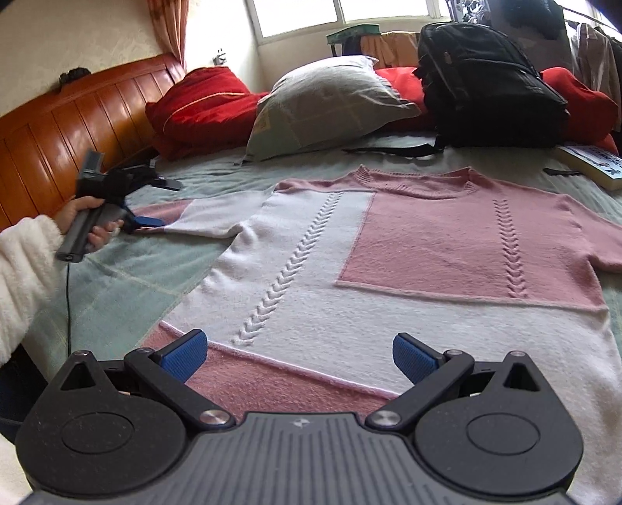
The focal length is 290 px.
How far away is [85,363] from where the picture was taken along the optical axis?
0.069 m

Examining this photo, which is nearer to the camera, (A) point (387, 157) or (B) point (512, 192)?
(B) point (512, 192)

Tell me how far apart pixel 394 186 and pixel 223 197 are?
12.04 inches

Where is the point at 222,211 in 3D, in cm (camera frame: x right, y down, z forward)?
(-13.3, -9.3, 46.9)

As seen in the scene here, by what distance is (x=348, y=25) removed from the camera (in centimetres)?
174.1

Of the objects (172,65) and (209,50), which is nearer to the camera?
(172,65)

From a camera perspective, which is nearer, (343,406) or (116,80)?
(343,406)

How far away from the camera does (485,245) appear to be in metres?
0.261

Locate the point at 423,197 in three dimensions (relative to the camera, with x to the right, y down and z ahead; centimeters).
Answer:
(17.1, -9.7, 37.1)

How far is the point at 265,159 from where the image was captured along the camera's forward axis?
691mm

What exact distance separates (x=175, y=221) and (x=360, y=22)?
2368 mm

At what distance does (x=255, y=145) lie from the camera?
2.292ft

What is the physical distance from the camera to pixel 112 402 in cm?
5.3

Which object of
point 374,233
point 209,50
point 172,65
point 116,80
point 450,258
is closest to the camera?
point 450,258

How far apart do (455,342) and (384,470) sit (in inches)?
7.25

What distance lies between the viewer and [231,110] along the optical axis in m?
0.899

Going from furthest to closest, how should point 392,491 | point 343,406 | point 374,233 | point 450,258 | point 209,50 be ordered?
point 209,50, point 374,233, point 450,258, point 343,406, point 392,491

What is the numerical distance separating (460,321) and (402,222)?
0.503 feet

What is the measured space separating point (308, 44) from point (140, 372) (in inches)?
105.75

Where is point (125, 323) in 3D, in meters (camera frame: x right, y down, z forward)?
(-0.208, 0.068, 0.295)

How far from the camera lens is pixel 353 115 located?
60.0cm

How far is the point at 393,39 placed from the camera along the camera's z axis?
4.167ft

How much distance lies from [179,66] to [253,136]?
1.196 metres
